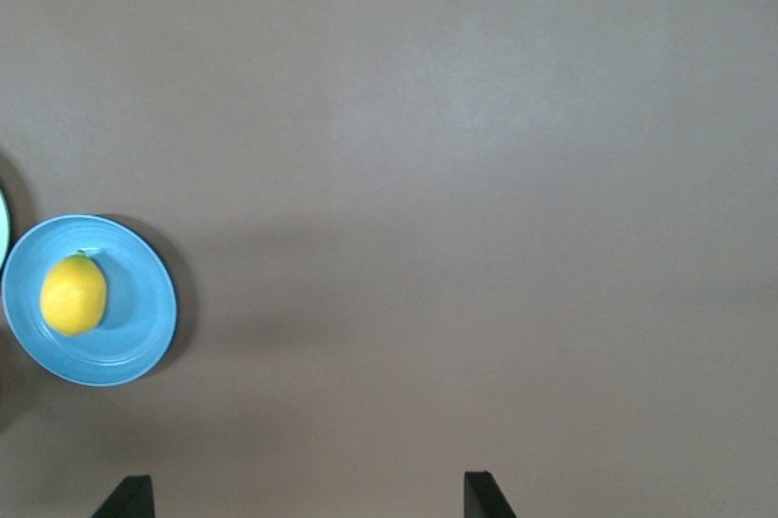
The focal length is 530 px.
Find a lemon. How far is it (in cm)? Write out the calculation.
Location: (74, 286)
Edge pixels: (54, 266), (92, 328)
Size in pixels = √((92 - 54)² + (328 - 266)²) = 73 px
Actual size ≈ 7.5 cm
Depth = focal length · actual size / size in pixels = 530 · 7.5 / 73 = 54.5 cm
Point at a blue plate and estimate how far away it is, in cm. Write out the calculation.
Location: (121, 348)
Edge pixels: (3, 300), (175, 300)
Size in pixels = 175 - 3 = 172 px
Actual size ≈ 19.5 cm
Depth = focal length · actual size / size in pixels = 530 · 19.5 / 172 = 60.1 cm
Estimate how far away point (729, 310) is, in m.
0.567
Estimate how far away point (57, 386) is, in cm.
63.5
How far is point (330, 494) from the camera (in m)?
0.647
